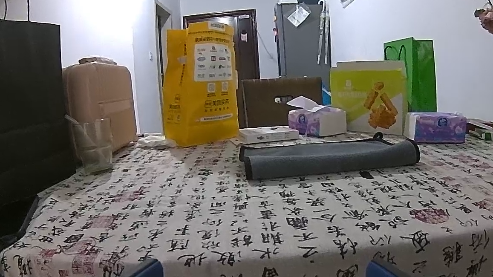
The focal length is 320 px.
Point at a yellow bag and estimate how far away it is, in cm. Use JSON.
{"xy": [201, 87], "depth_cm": 74.7}
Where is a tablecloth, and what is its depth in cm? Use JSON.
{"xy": [267, 223], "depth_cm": 32.9}
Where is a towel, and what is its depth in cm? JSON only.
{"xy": [331, 157], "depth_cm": 48.7}
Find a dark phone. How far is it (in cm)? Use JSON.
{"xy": [7, 221], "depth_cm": 33.3}
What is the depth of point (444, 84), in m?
1.238
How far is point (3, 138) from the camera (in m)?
0.391
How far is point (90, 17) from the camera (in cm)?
258.4
